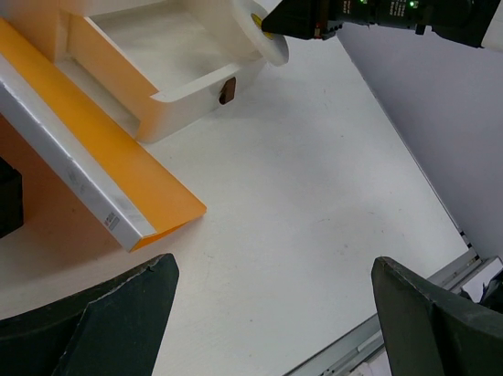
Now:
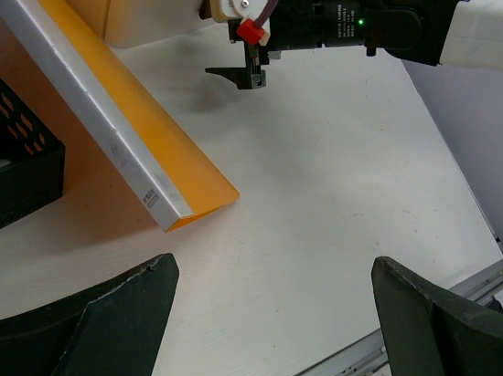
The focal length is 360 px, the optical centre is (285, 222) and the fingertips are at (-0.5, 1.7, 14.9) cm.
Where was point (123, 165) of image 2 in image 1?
[81, 191]
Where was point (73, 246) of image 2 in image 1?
[39, 274]
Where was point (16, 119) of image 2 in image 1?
out of view
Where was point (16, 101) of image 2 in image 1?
out of view
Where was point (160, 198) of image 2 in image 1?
[121, 220]
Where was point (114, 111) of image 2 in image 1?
[70, 140]
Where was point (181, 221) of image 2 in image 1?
[143, 240]
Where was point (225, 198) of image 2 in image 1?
[191, 214]
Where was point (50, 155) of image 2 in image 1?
[7, 185]
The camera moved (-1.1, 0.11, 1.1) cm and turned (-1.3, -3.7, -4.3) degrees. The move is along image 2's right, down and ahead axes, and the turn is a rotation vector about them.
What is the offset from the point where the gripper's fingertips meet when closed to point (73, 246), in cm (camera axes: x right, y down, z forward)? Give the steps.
In image 1: (39, 274)
Lens distortion: small
With the camera's turn undone = (39, 274) rotated by (1.3, 3.7, 4.3) degrees = (70, 247)
Shift in x = 70 − 73 = -3 px, too small to triangulate
Depth by eye ≈ 32.0 cm
Right of the camera ≈ -19.1 cm
Down from the camera ≈ 2.2 cm
From the fingertips = (right, down, depth) − fingertips = (-19.1, 2.2, 32.0) − (-0.5, 1.7, 14.9) = (-18.6, 0.5, 17.1) cm
Between the fingers? no
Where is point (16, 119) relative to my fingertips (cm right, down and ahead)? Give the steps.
In image 1: out of view, so can't triangulate
Depth by eye ≈ 27.9 cm
Right of the camera ≈ -21.1 cm
Down from the camera ≈ -8.2 cm
From the fingertips = (right, down, depth) − fingertips = (-21.1, -8.2, 27.9) − (-0.5, 1.7, 14.9) = (-20.6, -9.9, 13.0) cm
Between the fingers? no
